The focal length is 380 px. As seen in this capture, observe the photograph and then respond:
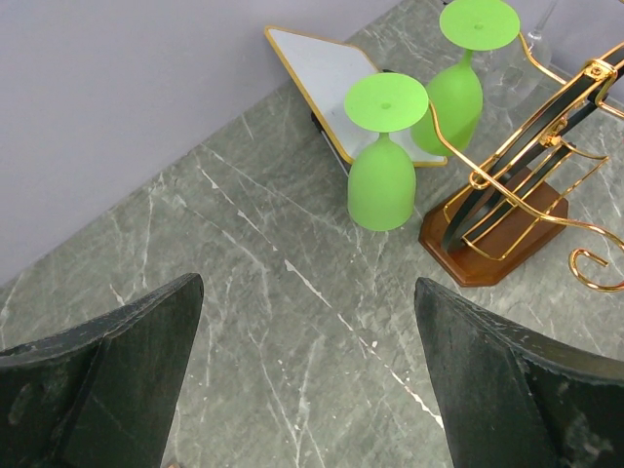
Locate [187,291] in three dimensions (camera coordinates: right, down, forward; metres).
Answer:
(-0.043, 0.019, 0.132)

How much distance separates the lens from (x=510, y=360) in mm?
78

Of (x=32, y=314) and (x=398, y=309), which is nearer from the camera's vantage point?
(x=398, y=309)

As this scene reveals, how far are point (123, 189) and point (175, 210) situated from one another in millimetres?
95

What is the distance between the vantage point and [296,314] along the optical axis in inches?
21.10

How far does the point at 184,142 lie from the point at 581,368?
66.2cm

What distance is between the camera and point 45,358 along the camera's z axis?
0.223 feet

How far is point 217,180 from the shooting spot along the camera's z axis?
2.092 feet

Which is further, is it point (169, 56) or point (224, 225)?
point (224, 225)

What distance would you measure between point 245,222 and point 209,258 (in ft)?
0.258

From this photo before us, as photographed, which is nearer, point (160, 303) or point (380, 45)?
point (160, 303)

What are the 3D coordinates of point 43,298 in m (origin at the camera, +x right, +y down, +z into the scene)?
(-0.407, 0.095, 0.574)

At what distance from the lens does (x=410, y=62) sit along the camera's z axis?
0.714m

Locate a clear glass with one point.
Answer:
(507, 78)

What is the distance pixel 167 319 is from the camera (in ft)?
0.374

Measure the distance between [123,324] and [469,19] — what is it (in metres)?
0.418

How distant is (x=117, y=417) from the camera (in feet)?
0.281

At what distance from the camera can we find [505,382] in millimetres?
79
